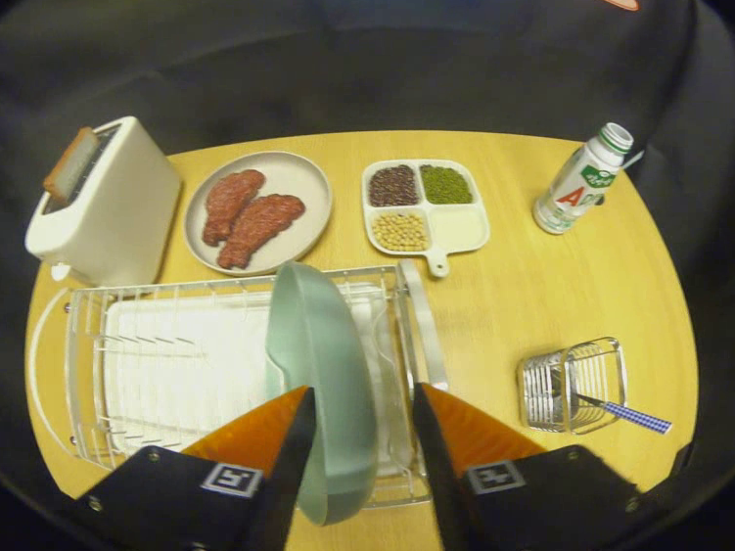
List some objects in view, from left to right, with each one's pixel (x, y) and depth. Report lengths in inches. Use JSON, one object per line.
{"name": "white toaster", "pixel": [113, 226], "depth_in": 10.5}
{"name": "metal dish rack", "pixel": [164, 366], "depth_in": 11.9}
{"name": "white divided plate", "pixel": [286, 172], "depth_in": 17.2}
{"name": "white divided plate", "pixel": [453, 228], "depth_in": 15.3}
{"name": "wire basket", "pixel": [552, 385], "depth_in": 10.0}
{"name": "white bottle", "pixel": [585, 176], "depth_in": 11.6}

